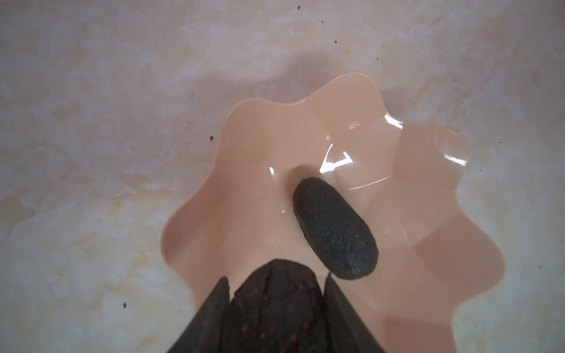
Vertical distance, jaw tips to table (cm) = 11
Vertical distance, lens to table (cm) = 21
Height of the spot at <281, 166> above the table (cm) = 2
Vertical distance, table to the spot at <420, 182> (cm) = 4
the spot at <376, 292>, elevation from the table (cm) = 2
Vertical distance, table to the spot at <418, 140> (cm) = 5
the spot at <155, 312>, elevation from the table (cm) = 0
